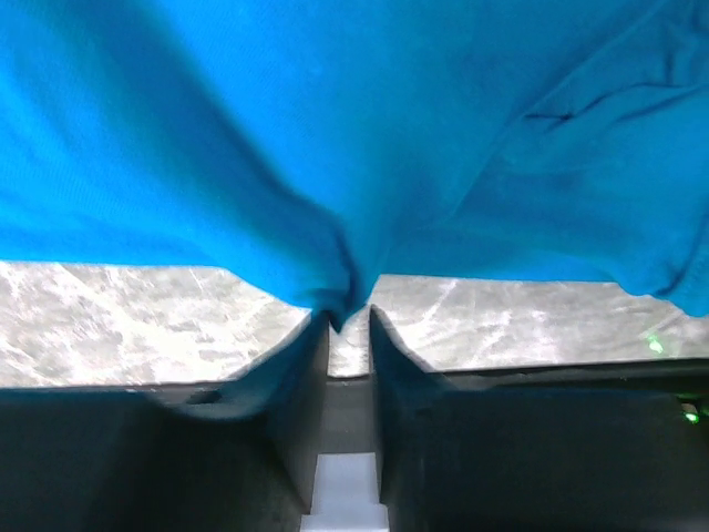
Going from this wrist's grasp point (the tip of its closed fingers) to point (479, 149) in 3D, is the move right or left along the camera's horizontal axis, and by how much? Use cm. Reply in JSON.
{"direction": "right", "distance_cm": 3.5}

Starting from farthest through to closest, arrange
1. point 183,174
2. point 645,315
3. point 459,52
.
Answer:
1. point 645,315
2. point 183,174
3. point 459,52

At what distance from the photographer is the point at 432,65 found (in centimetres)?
9.6

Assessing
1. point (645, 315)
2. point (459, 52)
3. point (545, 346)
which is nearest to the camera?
point (459, 52)

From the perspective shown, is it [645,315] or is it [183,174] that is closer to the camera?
[183,174]

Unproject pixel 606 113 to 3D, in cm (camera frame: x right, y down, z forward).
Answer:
(5.9, -3.6, 10.5)

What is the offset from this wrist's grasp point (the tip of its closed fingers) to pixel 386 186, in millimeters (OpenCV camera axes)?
(11, -39, -32)

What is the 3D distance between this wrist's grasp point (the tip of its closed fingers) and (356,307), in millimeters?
4

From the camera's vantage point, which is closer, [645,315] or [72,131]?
[72,131]

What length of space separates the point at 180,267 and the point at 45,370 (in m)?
0.133

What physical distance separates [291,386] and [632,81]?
4.06 inches

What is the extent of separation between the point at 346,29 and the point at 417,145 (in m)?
0.032

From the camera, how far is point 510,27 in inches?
3.56

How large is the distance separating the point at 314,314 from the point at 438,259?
44 millimetres

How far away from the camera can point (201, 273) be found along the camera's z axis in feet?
0.530

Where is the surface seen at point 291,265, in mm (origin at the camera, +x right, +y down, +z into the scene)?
(-22, 1, 136)

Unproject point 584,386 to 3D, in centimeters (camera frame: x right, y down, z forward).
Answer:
(11.8, 6.5, 23.0)

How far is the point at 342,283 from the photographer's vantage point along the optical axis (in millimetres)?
144

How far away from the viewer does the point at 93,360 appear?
0.217 meters

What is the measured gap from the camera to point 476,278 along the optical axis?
149 mm

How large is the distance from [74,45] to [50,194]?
0.050m

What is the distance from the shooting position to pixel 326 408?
0.845ft

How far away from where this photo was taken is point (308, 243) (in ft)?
0.437

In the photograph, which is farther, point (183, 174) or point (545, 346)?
point (545, 346)

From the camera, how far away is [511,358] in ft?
0.694

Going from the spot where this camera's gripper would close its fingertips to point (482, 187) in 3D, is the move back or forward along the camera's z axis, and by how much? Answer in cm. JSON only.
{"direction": "back", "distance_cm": 2.8}
